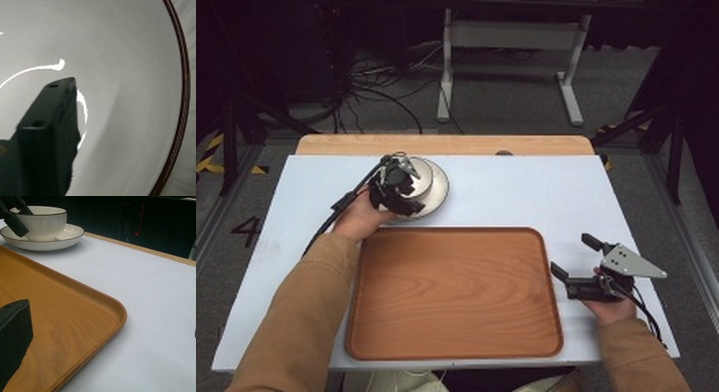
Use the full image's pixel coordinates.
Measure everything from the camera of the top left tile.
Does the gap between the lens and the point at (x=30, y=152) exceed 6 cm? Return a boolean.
true
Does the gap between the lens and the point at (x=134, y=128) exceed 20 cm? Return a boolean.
false
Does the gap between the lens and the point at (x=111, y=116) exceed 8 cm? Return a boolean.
true
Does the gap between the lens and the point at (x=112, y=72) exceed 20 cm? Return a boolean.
false
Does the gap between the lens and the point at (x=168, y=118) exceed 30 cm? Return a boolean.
false
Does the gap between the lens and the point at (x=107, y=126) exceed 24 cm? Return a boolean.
false
